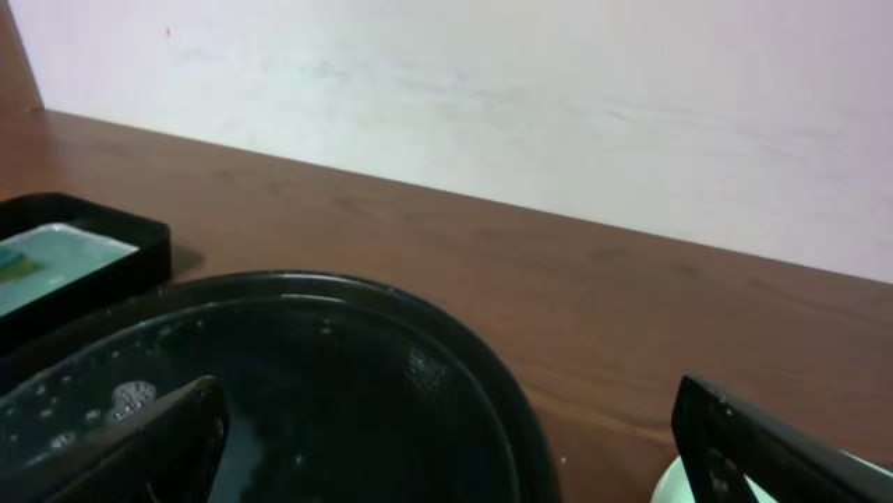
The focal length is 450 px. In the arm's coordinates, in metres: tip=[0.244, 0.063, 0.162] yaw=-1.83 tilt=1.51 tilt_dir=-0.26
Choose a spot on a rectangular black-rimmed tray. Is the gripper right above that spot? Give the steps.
Rectangular black-rimmed tray: at (137, 271)
Spot straight below the gripper: below the picture
Gap right in the picture ≈ -0.250 m
Gap up in the picture ≈ 0.253 m
Picture right, in the arm's axes = (cos(yaw), sin(yaw)) = (cos(-1.83), sin(-1.83)) = (-0.256, -0.967)
Picture up, in the arm's axes = (-sin(yaw), cos(yaw)) = (0.967, -0.256)
Move = gap right × picture right + gap up × picture up = -0.250 × (-0.256, -0.967) + 0.253 × (0.967, -0.256) = (0.309, 0.177) m
Goal = tip + move = (0.244, 0.063) + (0.309, 0.177) = (0.553, 0.240) m
Length of the move = √(0.309² + 0.177²) = 0.356 m
Lined up (within 0.02 m)? 0.356 ≥ 0.02, so no
